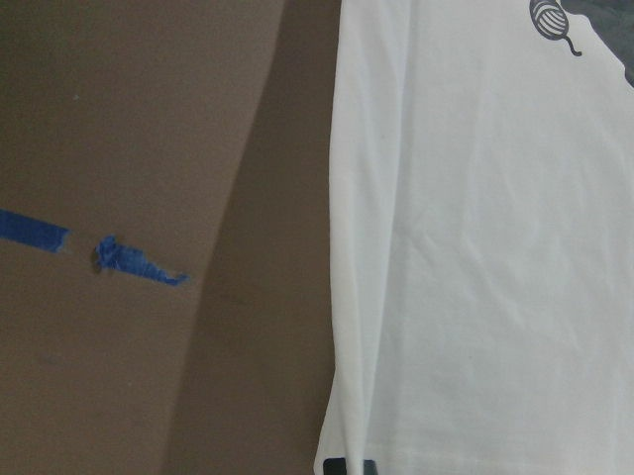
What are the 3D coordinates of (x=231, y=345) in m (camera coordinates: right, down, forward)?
(-0.037, 0.046, 0.199)

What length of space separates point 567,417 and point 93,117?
28.8 centimetres

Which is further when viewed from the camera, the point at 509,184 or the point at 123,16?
the point at 509,184

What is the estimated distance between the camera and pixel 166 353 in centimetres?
18.9

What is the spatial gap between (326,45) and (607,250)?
0.212m

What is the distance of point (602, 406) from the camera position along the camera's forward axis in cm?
27.3

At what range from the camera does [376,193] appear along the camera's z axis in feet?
0.700

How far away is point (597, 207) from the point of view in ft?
0.938

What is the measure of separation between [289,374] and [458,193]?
0.129 m

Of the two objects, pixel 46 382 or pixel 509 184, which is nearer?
pixel 46 382

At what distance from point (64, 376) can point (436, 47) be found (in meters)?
0.237

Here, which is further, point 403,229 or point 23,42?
point 403,229

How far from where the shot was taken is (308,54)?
224mm

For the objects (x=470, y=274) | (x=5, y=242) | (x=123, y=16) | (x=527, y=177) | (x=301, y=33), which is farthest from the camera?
(x=527, y=177)

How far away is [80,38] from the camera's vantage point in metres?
0.187

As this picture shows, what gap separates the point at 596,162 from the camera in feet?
0.947

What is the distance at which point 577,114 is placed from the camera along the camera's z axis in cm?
28.6

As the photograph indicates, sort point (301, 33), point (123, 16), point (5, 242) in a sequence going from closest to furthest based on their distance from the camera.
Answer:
1. point (5, 242)
2. point (123, 16)
3. point (301, 33)

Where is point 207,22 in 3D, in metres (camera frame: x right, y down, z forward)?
(-0.049, -0.098, 0.207)

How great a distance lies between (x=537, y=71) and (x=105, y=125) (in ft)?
0.795

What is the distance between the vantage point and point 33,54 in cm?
18.0

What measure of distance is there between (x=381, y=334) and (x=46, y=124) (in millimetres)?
171

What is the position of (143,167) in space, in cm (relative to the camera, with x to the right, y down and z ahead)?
(-7.3, -3.0, 19.2)
